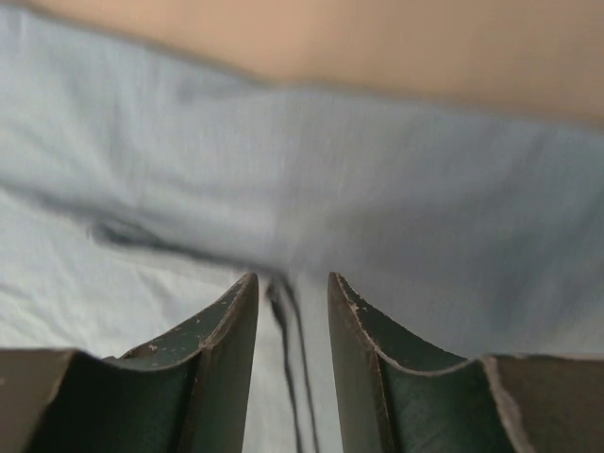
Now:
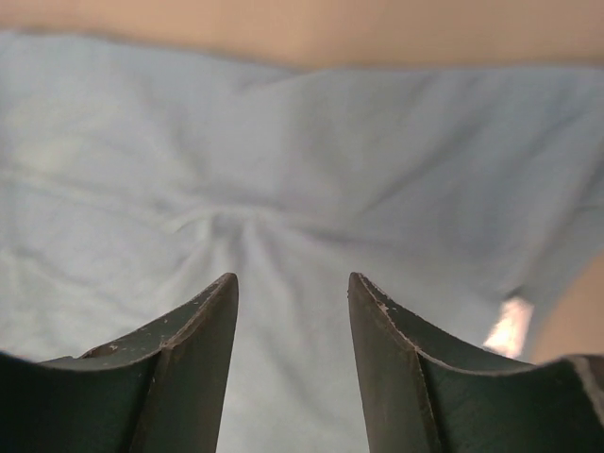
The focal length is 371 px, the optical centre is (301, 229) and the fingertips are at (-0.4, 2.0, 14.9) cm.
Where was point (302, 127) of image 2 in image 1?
[259, 155]
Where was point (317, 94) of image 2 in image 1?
[281, 116]
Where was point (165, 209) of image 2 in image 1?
[93, 223]
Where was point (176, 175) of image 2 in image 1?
[106, 188]
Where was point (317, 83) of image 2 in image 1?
[282, 101]
